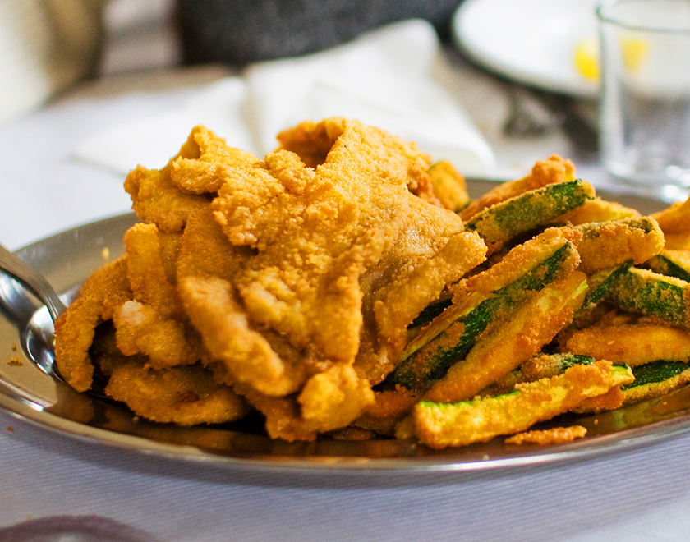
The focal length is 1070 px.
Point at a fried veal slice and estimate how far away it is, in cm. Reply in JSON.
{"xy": [342, 236], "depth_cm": 43.6}
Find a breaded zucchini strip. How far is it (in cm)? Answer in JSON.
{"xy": [515, 406], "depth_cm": 41.8}
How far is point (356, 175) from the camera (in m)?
0.460
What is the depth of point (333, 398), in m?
0.403
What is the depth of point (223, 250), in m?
0.439
